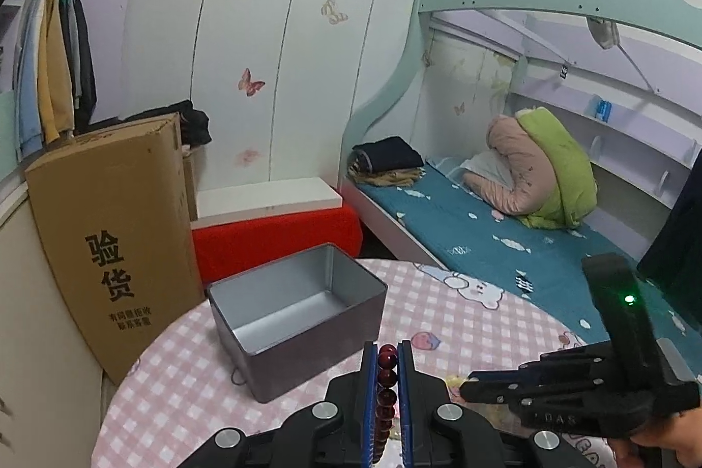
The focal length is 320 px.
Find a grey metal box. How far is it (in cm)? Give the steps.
Pixel: (296, 315)
Endpoints: (274, 261), (332, 366)
Size in pixels = √((332 − 274)² + (366 − 261)²) = 120 px
Actual size ≈ 11.6 cm
Distance = focal length × actual size / size in pixels = 320 × 11.6 / 120 = 30.9 cm
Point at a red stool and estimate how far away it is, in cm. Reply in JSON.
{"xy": [231, 249], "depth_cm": 117.2}
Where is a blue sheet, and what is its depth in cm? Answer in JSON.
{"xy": [536, 264], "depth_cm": 112.0}
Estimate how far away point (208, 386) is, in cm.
23.8
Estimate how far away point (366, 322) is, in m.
0.288
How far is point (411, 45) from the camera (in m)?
1.342
